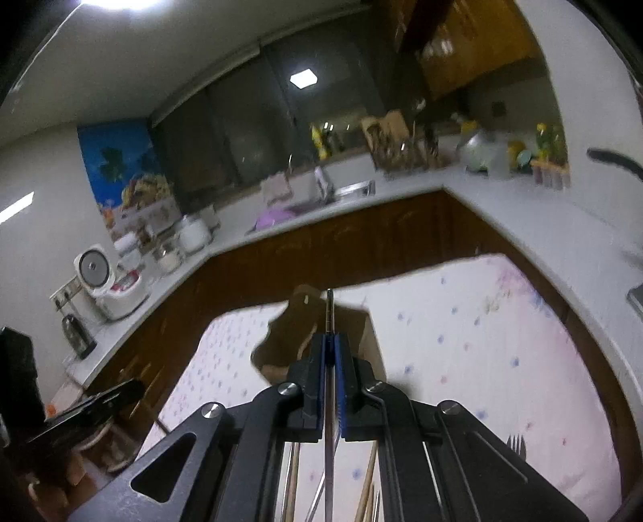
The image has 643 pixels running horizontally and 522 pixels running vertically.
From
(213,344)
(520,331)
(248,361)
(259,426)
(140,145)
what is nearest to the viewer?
(259,426)

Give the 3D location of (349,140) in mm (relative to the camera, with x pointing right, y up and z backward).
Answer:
(172, 1000, -1627)

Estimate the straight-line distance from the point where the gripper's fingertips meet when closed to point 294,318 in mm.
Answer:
191

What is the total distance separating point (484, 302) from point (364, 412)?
1.390ft

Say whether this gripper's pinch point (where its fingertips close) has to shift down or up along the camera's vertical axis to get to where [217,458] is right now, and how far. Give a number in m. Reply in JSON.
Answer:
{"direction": "down", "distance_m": 0.019}

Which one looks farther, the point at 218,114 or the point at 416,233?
the point at 218,114

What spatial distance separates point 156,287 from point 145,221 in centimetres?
82.6

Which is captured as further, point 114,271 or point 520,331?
point 114,271

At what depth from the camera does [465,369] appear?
300 mm

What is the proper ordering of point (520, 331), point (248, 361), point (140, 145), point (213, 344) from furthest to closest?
point (140, 145)
point (213, 344)
point (248, 361)
point (520, 331)

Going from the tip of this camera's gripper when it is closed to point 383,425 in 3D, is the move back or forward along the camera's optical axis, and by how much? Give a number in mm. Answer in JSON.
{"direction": "back", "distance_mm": 65}

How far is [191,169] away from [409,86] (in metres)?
2.000

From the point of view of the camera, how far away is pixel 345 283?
4.650ft

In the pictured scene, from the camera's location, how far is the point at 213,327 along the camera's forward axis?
666 millimetres

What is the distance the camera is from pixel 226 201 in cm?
188.6

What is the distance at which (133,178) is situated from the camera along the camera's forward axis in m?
1.533

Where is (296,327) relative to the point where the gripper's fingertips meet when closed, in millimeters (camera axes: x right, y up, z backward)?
(-39, -31, -190)

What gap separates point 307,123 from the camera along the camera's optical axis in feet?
5.340

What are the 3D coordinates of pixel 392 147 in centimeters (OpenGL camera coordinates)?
(39.8, 77.5, -132.1)

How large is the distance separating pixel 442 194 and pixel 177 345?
5.090ft

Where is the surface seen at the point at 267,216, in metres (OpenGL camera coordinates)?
(-0.368, 0.379, -1.511)

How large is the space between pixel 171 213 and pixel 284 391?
2453 mm

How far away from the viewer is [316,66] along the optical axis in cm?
138.4

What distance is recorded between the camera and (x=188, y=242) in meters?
1.606

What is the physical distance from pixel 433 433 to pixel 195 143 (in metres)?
2.502

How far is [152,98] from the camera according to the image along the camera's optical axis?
1341 mm

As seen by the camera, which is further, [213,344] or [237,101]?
[237,101]
